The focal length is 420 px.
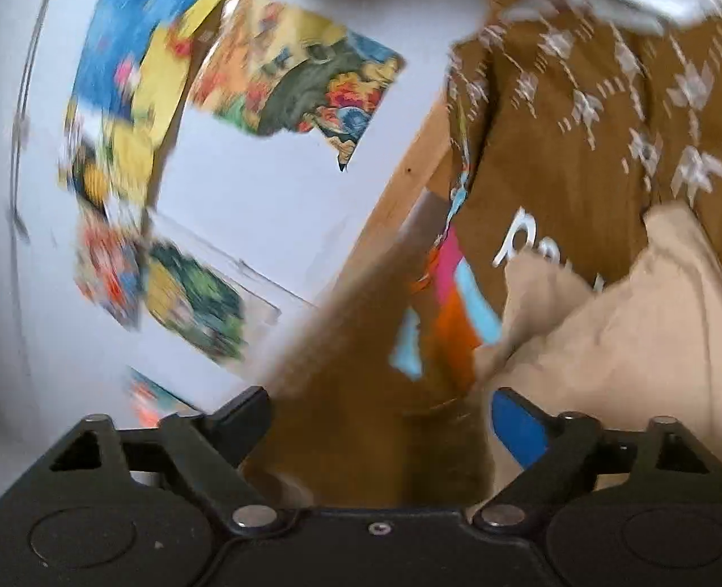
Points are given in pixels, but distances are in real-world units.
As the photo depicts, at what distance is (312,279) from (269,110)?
0.35m

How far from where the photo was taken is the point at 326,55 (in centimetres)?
65.3

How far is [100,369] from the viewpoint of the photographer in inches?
47.96

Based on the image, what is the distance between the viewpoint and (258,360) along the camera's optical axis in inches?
39.88

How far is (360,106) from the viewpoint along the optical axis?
687mm

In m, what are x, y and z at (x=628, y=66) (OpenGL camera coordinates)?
(0.192, 0.165, -0.228)

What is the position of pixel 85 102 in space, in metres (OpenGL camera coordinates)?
(-0.664, 0.453, -0.776)

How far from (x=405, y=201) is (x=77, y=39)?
884 mm

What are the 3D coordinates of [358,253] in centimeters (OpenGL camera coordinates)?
(-0.5, 7.0, -74.4)

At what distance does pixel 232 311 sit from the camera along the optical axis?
960 mm

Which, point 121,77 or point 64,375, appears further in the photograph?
point 64,375

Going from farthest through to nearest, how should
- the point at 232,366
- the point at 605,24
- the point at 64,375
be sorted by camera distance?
the point at 64,375, the point at 232,366, the point at 605,24

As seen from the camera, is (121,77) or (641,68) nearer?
(641,68)

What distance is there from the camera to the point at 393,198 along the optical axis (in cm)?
68.3

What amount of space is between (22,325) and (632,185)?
1.83 m

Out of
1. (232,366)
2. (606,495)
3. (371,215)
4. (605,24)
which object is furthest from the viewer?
(232,366)

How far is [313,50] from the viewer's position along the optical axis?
0.65 metres

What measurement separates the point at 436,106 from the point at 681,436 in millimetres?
606

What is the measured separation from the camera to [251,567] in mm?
43

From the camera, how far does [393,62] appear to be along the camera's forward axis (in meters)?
0.64

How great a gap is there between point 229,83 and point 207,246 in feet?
1.18

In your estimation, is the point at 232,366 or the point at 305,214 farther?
the point at 232,366
